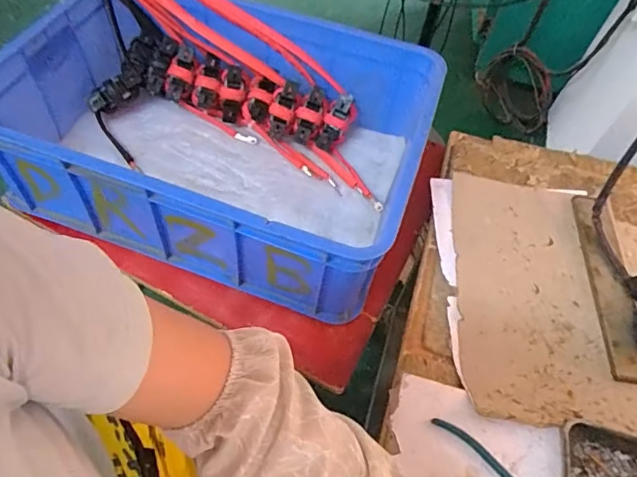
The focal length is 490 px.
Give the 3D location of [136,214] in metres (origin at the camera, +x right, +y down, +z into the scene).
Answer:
(-0.265, -0.035, 0.702)

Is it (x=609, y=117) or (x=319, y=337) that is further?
(x=609, y=117)

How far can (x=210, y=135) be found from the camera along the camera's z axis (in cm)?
87.2

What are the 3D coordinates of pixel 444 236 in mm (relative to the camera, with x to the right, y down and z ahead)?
(195, -4, 766)

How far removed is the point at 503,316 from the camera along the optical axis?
695 mm

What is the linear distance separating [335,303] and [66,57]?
0.57m

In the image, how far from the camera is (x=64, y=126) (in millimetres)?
817

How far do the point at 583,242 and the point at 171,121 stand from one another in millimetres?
717

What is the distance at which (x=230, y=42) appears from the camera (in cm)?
82.3

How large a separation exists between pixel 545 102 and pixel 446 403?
65.41 inches

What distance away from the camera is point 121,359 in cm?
23.8

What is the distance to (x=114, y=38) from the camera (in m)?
0.81

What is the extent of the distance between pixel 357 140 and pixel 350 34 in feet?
0.64

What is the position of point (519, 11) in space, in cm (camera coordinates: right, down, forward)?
(77.5, -87.6, 188.5)

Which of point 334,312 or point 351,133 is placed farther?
point 351,133

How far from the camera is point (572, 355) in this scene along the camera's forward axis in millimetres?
675

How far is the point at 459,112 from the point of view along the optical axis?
240.2cm

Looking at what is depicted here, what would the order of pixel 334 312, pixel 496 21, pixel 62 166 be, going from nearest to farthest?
pixel 62 166 < pixel 334 312 < pixel 496 21

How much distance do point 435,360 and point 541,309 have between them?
18.4 cm

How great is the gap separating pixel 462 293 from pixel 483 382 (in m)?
0.13

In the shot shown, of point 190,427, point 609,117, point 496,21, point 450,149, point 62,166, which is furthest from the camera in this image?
point 496,21

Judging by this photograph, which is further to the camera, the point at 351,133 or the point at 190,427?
the point at 351,133

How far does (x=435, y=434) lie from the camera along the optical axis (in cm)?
57.4
